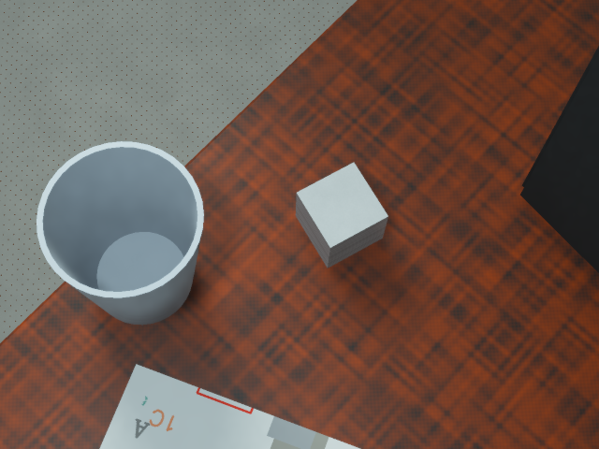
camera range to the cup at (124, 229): 64 cm
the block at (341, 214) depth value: 62 cm
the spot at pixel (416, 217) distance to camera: 66 cm
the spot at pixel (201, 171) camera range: 66 cm
